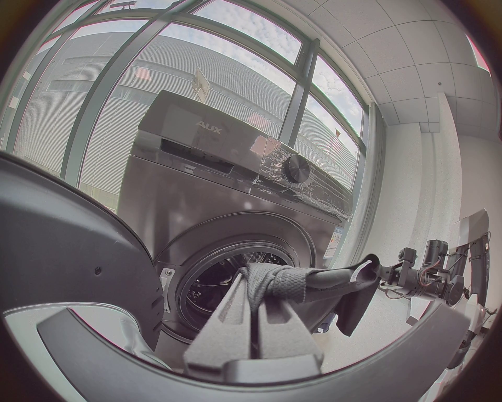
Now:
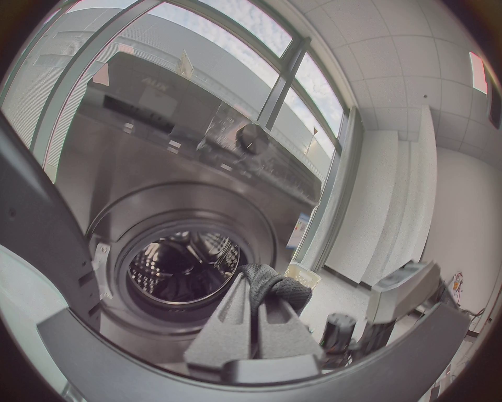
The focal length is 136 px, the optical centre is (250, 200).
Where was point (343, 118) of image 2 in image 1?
[363, 116]
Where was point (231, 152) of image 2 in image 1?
[279, 183]
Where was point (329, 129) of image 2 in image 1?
[349, 128]
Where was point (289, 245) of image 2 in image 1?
[325, 256]
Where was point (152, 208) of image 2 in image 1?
[213, 237]
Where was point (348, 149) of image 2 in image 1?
[372, 148]
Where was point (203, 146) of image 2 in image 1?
[257, 182]
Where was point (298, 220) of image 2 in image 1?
[333, 233]
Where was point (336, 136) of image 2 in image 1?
[359, 135]
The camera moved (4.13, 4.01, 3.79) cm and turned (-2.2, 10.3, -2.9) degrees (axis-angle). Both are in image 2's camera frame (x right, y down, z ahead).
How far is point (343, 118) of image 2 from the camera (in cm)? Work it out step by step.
Match in image 1: (363, 116)
Lens distortion: too large to triangulate
Estimated depth: about 184.5 cm
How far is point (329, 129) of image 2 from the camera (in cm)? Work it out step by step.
Match in image 1: (349, 128)
Lens distortion: too large to triangulate
Estimated depth: about 163.0 cm
